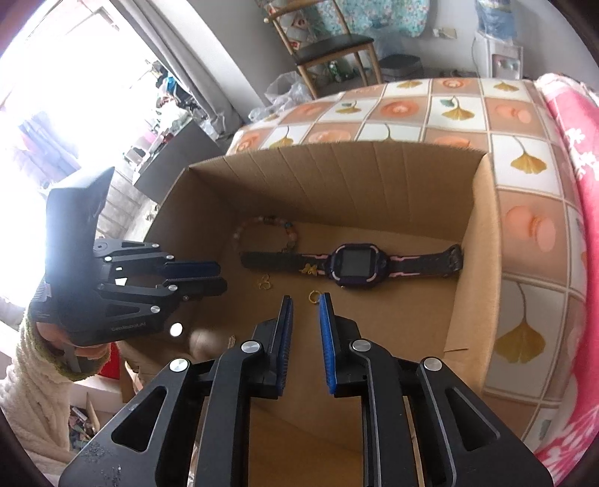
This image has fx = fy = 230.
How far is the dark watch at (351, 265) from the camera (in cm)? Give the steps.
Real span ~ 4.0 cm
Edge pixels: (351, 243), (351, 286)
Span in the image = 286 - 243 = 43 px
Distance from the camera = focal length * real span / span in the image = 230 * 4.0 / 43 = 21.4 cm
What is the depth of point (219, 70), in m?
1.136
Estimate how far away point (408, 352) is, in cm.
16.5
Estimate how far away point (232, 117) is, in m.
1.482
